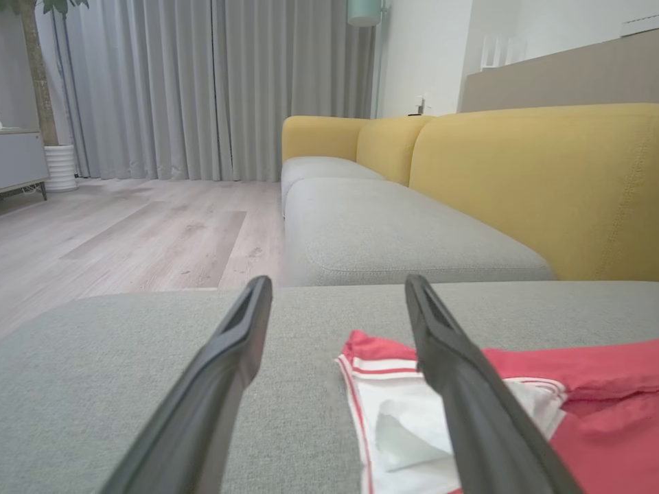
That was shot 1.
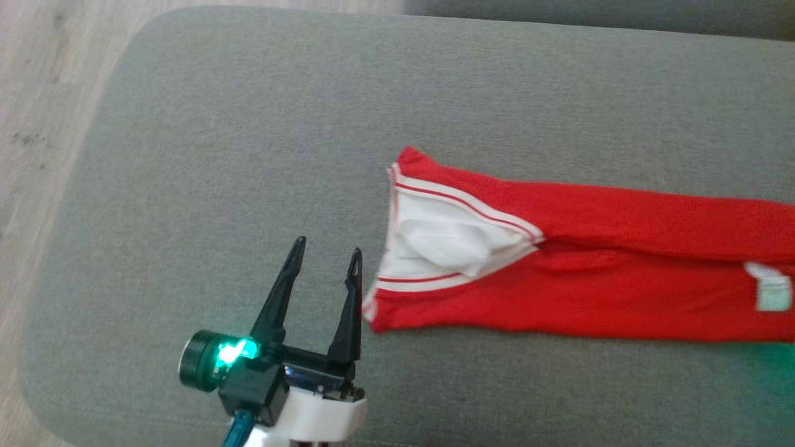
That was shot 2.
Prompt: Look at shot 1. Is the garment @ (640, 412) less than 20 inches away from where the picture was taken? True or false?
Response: true

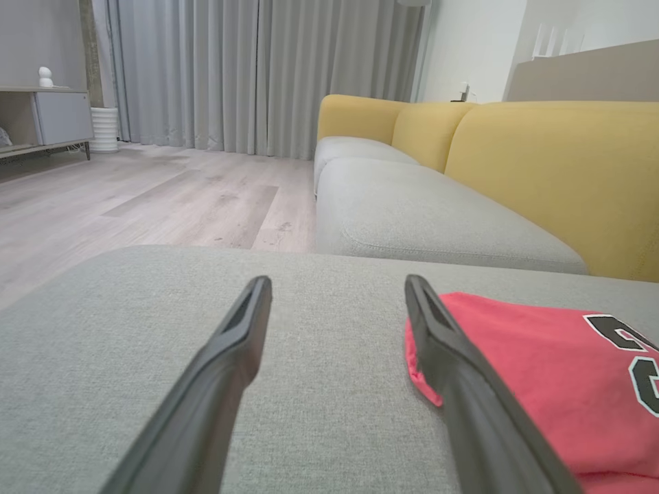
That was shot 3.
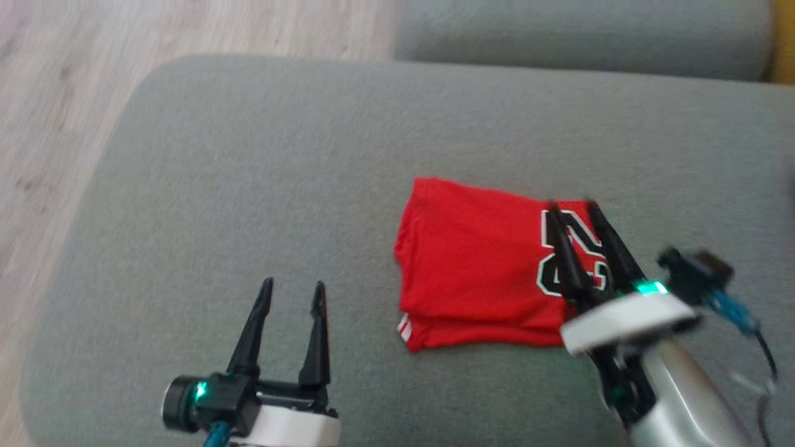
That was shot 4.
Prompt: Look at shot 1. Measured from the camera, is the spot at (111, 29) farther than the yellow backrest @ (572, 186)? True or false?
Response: true

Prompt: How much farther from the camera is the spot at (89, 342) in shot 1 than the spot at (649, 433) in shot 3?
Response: 5.4 inches

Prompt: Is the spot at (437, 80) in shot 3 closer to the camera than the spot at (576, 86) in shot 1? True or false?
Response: false

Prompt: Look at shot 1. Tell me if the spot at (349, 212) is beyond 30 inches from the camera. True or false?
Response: true

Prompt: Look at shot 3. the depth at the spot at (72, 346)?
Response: 10.3 inches

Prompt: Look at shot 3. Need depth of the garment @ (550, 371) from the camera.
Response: 8.8 inches

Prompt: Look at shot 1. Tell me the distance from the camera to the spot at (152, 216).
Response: 85.4 inches

